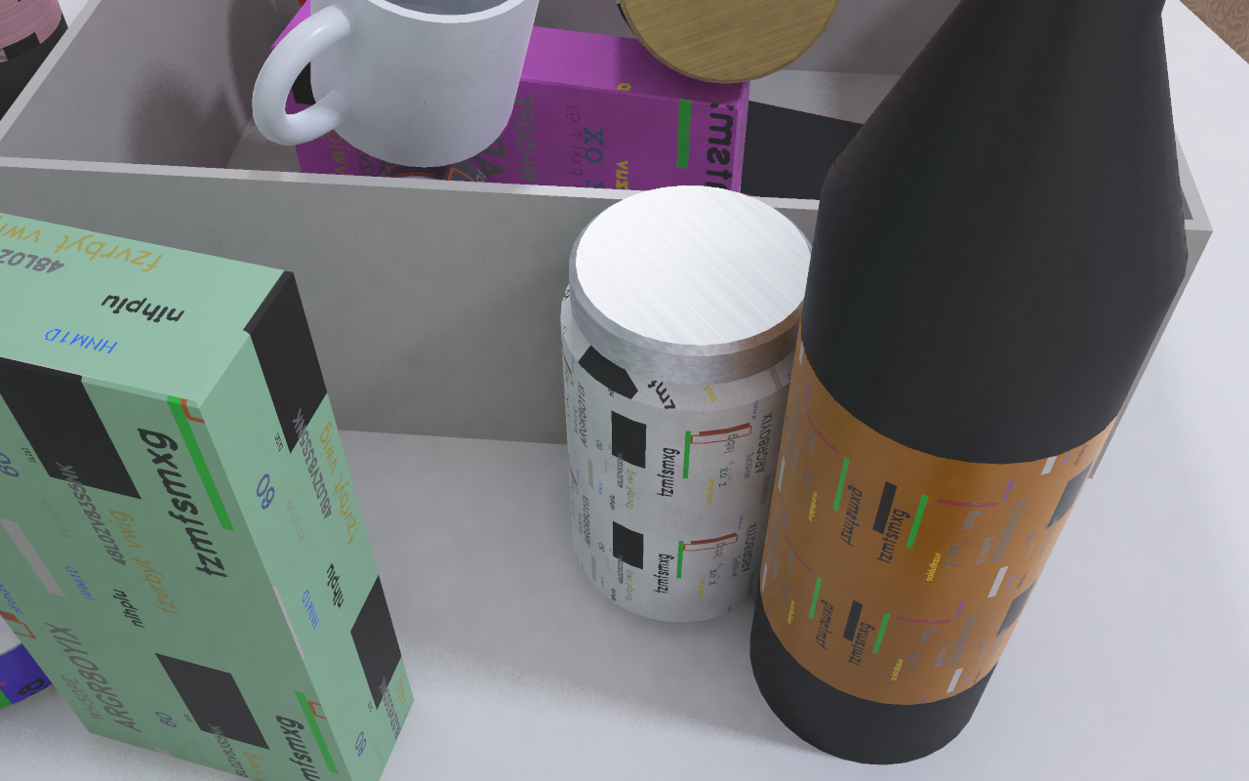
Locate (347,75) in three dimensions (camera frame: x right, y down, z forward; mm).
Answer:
(-91, -104, 389)

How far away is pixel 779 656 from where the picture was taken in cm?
35.2

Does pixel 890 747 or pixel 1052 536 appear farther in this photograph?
pixel 890 747

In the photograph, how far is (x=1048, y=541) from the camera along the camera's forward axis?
287 millimetres

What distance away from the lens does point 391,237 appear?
0.375 m

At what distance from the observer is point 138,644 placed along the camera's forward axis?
0.304 metres

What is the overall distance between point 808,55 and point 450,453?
0.298 meters

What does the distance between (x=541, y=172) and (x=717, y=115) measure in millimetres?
80

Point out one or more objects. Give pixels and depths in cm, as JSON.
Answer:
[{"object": "mug", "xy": [400, 76], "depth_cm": 37.8}]

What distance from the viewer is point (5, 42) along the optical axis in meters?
0.543

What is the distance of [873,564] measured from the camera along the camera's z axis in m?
0.288

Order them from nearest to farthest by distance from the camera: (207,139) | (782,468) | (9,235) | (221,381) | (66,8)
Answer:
(221,381)
(9,235)
(782,468)
(207,139)
(66,8)

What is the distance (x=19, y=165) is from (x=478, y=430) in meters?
0.177

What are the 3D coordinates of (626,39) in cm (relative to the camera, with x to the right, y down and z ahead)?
(0.1, -13.9, 46.5)

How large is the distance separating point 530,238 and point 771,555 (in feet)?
0.408

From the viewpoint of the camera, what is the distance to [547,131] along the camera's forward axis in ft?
1.515

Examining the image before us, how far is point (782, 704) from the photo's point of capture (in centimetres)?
36.5

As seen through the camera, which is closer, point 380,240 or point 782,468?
point 782,468
